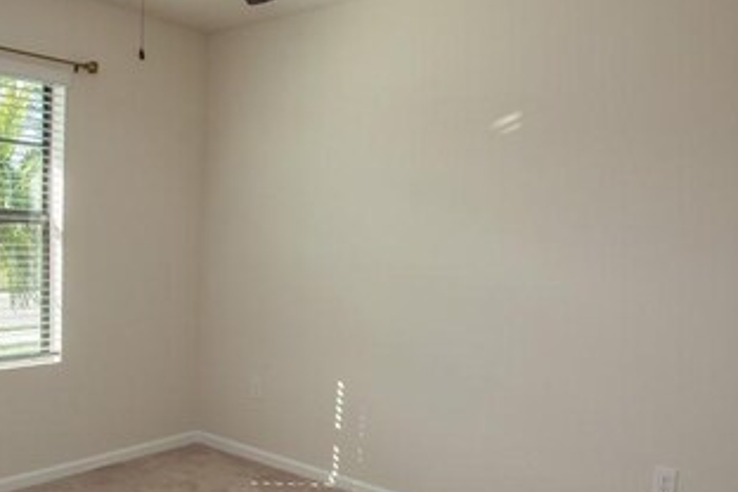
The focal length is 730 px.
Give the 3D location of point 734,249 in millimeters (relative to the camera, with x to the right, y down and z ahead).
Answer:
(1219, 23, 2707)

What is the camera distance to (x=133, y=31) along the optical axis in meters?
3.69

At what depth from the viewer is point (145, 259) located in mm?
3831

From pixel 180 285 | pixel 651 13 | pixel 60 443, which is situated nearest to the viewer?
pixel 651 13

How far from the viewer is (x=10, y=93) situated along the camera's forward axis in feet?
10.5

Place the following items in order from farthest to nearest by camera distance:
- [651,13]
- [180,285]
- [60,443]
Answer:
[180,285] > [60,443] > [651,13]

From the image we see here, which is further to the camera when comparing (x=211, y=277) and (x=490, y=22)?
(x=211, y=277)

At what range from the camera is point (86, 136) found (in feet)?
11.4

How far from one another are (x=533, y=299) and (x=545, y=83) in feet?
2.82

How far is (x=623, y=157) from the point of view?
2.91 meters

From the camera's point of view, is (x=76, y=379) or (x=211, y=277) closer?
(x=76, y=379)

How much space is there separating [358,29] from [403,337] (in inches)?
57.9

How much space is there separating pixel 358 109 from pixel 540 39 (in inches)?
35.1

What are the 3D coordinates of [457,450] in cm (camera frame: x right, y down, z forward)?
(38, 91, 326)

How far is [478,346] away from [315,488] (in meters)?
1.12

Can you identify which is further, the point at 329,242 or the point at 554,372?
the point at 329,242

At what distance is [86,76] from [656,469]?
302 centimetres

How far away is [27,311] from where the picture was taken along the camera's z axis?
3321mm

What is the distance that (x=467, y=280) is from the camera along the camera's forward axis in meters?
3.25

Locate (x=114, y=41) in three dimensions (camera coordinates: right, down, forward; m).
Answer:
(-1.29, -1.03, 3.60)

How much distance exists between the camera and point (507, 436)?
314 cm

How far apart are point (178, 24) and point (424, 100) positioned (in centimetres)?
149

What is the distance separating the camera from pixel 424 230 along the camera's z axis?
11.1ft
